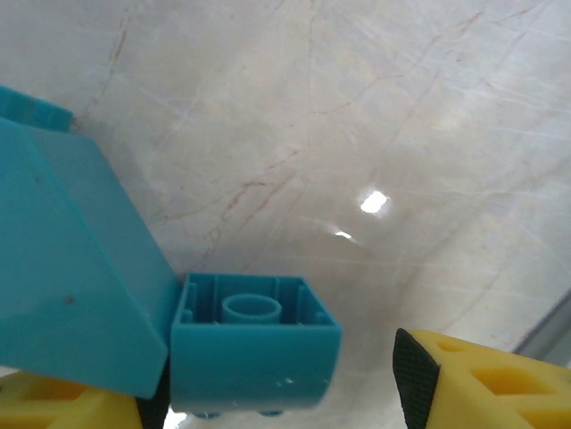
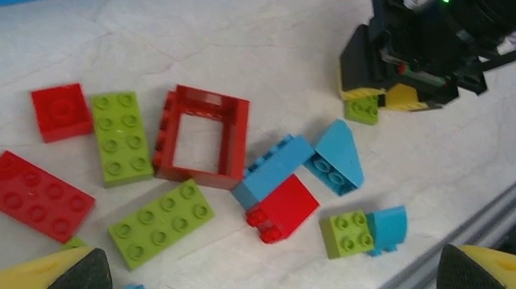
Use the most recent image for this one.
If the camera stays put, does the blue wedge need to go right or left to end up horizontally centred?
Left.
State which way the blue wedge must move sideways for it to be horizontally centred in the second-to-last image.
Right.
